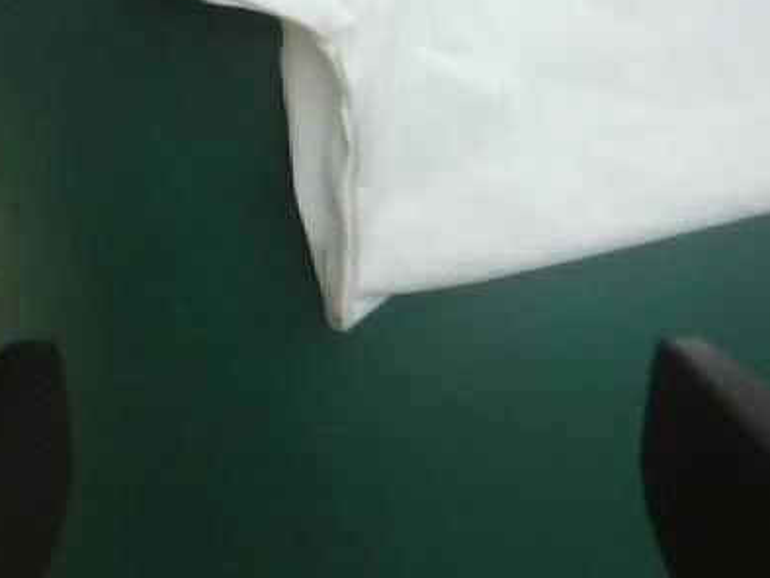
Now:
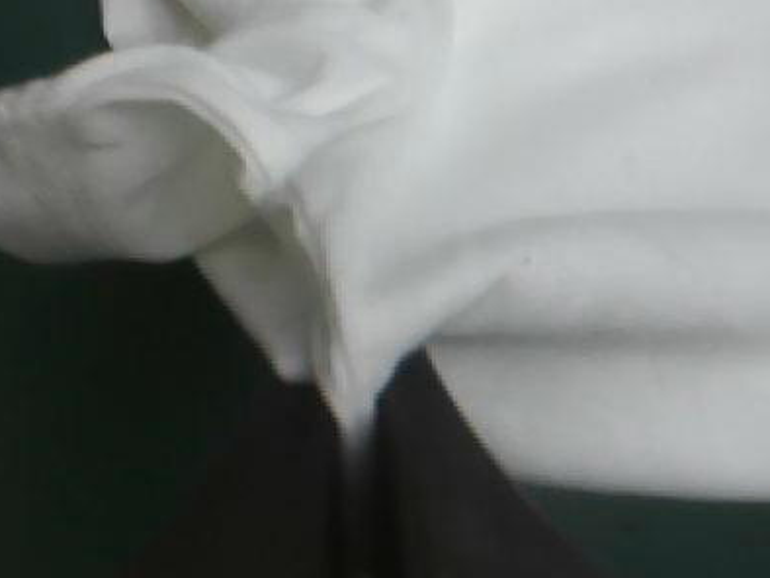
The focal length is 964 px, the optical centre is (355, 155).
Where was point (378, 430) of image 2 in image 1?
on the gripper
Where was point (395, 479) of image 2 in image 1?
on the gripper
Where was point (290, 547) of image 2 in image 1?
on the gripper
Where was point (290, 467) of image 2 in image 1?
on the gripper
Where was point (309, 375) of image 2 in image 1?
on the gripper
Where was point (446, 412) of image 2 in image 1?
on the gripper
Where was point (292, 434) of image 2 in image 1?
on the gripper
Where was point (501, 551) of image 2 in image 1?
on the gripper
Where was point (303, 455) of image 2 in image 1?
on the gripper
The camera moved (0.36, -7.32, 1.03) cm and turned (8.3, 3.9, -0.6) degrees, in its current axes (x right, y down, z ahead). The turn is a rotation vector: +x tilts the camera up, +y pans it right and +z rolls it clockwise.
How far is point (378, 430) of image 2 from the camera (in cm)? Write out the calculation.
In image 1: it moves with the camera, so can't triangulate
Estimated depth ≈ 9.6 cm
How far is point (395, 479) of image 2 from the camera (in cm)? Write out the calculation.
In image 1: it moves with the camera, so can't triangulate
Estimated depth ≈ 8.6 cm
